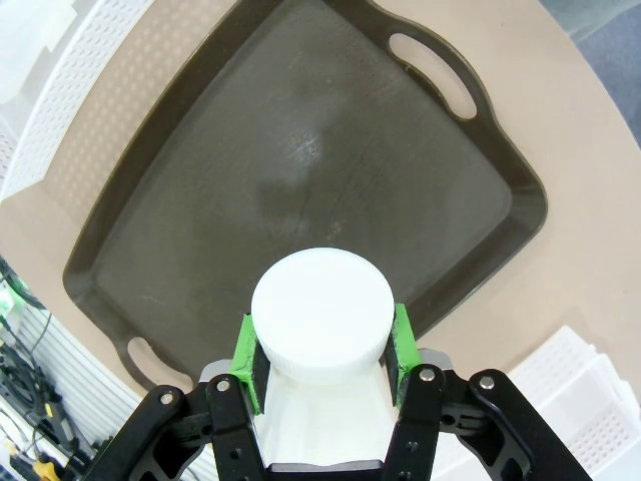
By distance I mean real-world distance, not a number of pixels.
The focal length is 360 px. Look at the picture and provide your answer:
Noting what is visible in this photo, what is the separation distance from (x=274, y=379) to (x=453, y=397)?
0.066m

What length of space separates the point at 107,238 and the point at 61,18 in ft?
0.757

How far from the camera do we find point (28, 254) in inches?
13.36

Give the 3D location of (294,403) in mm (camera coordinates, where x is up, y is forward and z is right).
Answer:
(-58, 128, -10)

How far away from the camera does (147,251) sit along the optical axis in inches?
12.44

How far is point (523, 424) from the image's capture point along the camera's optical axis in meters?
0.075

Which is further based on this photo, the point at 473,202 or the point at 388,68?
the point at 473,202

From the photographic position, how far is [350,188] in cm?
28.2

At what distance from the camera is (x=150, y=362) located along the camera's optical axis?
35.5cm

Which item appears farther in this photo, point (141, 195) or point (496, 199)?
point (141, 195)

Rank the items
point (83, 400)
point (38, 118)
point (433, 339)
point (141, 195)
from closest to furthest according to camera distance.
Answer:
point (38, 118), point (141, 195), point (433, 339), point (83, 400)

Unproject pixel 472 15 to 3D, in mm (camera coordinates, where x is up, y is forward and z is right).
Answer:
(184, 229, 118)

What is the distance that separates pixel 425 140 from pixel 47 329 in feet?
2.385

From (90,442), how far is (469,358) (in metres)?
0.867

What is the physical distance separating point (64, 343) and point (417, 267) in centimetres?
65.9

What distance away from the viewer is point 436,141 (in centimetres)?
26.4

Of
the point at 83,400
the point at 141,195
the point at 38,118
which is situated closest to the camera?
the point at 38,118

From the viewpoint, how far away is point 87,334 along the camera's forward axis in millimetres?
368

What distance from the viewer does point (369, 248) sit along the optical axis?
0.975ft

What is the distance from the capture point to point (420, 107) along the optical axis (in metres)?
0.256

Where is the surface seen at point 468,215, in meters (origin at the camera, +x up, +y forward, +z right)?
(0.027, 0.281, 0.119)

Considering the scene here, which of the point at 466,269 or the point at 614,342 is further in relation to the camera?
the point at 614,342

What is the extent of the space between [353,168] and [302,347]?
18.9cm
